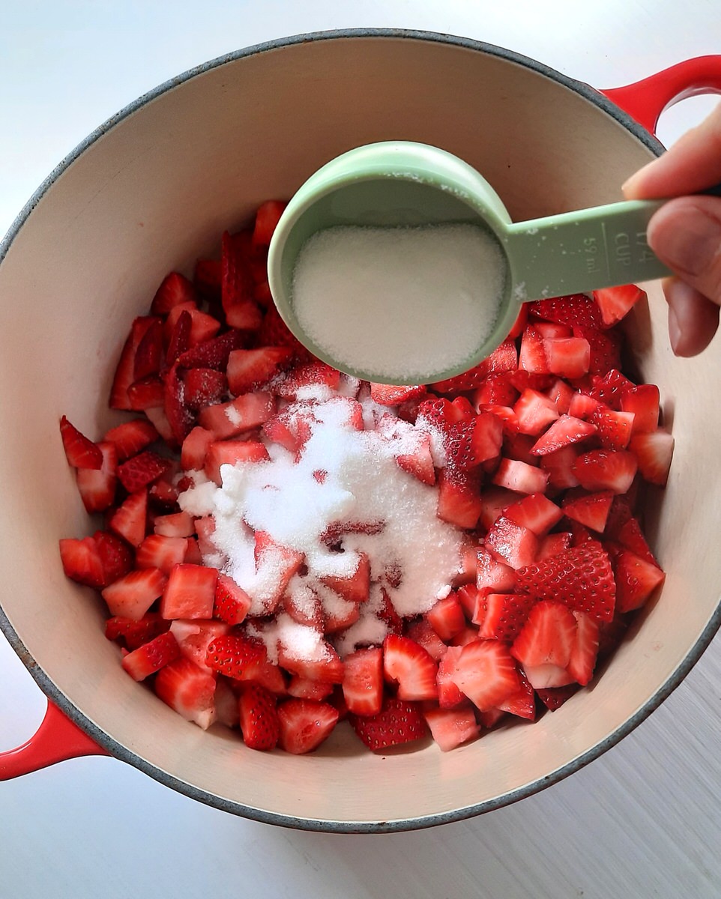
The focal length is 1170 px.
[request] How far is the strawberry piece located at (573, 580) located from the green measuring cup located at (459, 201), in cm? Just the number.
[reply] 12.1
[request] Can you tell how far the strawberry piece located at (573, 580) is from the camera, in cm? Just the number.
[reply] 35.1
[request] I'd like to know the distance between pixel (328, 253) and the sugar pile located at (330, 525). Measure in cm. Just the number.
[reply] 9.4
